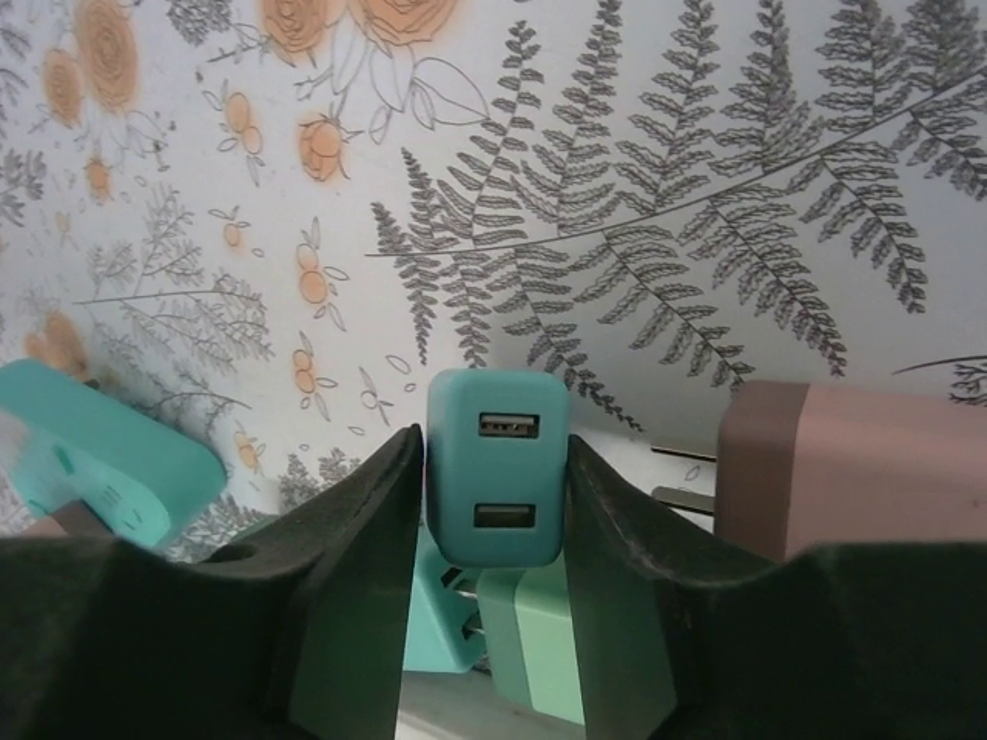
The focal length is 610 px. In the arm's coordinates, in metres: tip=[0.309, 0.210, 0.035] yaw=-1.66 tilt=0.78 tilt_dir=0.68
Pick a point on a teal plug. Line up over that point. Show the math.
Teal plug: at (494, 470)
Spot straight below the gripper: (489, 445)
Gap right in the picture ≈ 0.012 m
Gap up in the picture ≈ 0.004 m
Picture right, in the arm's axes = (cos(yaw), sin(yaw)) = (cos(-1.66), sin(-1.66)) = (-0.089, -0.996)
Picture up, in the arm's axes = (-sin(yaw), cos(yaw)) = (0.996, -0.089)
Move = gap right × picture right + gap up × picture up = 0.012 × (-0.089, -0.996) + 0.004 × (0.996, -0.089) = (0.003, -0.012) m
New position = tip + move = (0.309, 0.210) + (0.003, -0.012) = (0.312, 0.198) m
Distance to move = √(0.003² + (-0.012)²) = 0.012 m
Already lined up (within 0.02 m)? 0.012 < 0.02, so yes
